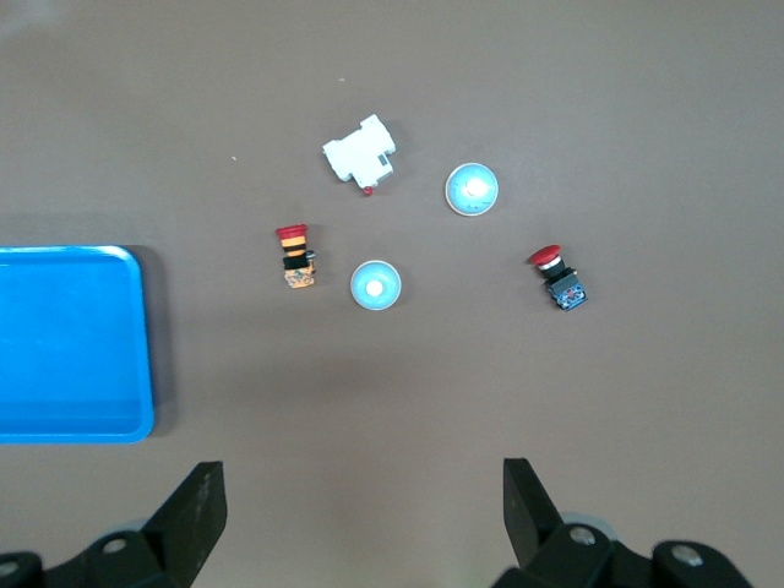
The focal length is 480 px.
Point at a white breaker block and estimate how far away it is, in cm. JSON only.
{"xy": [363, 157], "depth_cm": 56.2}
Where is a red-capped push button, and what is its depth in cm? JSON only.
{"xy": [556, 279], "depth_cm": 57.9}
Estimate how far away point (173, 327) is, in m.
0.635
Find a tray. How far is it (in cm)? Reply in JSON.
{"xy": [74, 346], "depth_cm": 64.1}
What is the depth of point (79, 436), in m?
0.632
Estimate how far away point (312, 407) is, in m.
0.642
